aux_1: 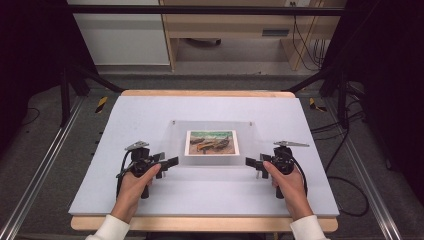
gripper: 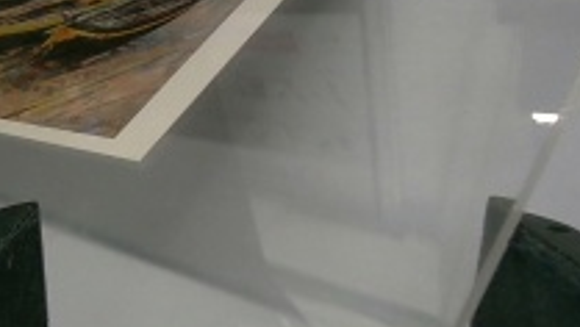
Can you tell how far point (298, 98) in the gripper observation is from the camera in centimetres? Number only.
19.4

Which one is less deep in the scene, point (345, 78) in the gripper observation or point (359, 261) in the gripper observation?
point (359, 261) in the gripper observation

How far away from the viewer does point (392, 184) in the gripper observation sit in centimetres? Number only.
16.3

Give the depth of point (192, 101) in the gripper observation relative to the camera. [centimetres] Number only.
14.2

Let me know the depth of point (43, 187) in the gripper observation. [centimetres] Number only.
22.0

